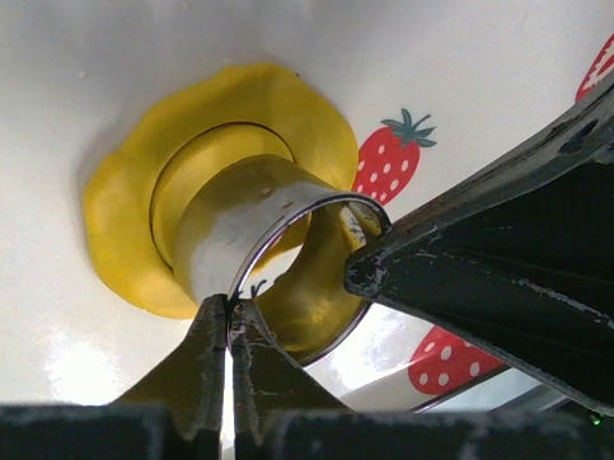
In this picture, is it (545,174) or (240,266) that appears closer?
(545,174)

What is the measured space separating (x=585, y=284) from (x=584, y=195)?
22 millimetres

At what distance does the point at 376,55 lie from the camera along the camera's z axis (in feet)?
0.619

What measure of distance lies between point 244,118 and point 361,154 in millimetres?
55

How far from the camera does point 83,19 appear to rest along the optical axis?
0.439ft

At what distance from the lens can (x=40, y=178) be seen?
145mm

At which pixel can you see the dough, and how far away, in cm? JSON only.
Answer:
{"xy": [121, 211], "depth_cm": 15.7}

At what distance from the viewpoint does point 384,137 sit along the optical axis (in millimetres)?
208

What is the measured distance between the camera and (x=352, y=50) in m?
0.182

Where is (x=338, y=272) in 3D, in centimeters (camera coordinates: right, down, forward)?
(1.0, 1.4, 18.3)

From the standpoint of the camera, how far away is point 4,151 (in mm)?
137

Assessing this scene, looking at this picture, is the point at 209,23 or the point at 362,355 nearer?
the point at 209,23

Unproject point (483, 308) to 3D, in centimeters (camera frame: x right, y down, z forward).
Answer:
(4.6, 2.1, 15.1)

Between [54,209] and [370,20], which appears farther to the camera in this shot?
[370,20]

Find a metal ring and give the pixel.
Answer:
(254, 235)

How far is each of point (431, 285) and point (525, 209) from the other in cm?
3.4

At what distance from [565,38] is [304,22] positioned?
0.405ft

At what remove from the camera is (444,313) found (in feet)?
0.520

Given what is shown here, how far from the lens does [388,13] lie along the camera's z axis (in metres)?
0.183
